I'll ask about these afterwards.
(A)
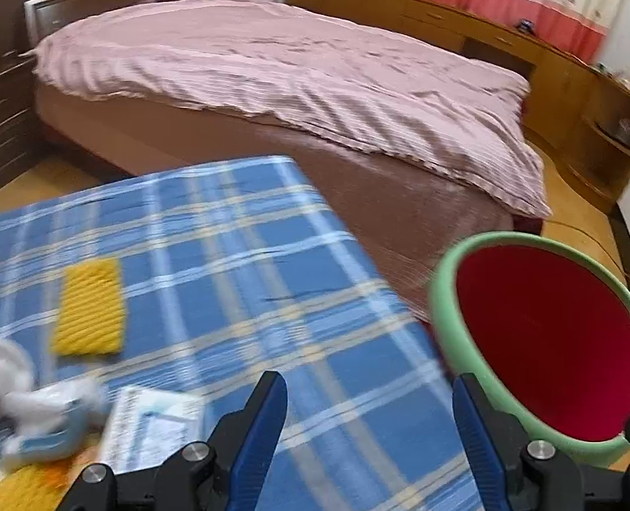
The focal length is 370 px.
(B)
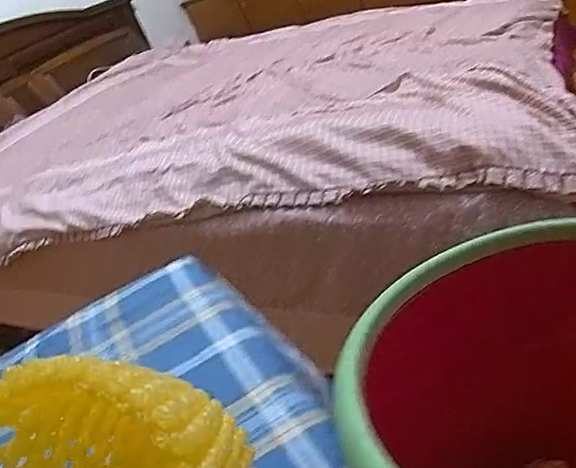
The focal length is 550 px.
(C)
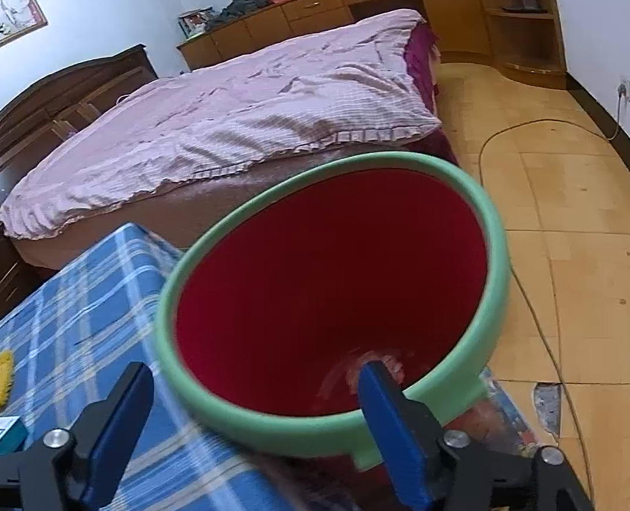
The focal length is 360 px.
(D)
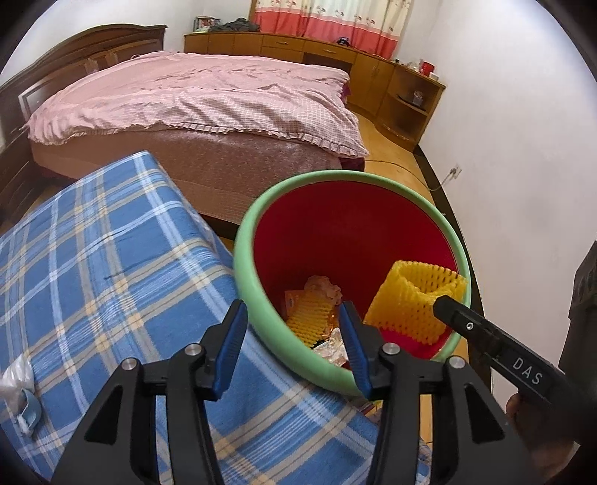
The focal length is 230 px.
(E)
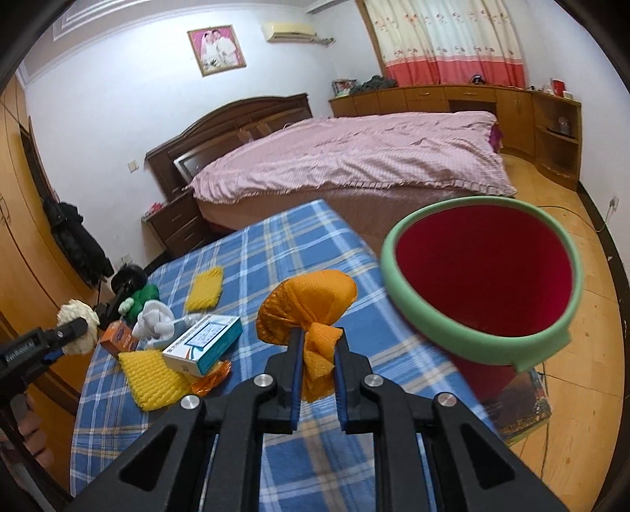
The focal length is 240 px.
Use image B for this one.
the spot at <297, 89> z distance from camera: 1266 mm
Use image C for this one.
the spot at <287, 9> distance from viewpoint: 2519 mm
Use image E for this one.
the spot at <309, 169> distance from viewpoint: 971 mm
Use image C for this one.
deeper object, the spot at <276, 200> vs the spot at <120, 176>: The spot at <120, 176>
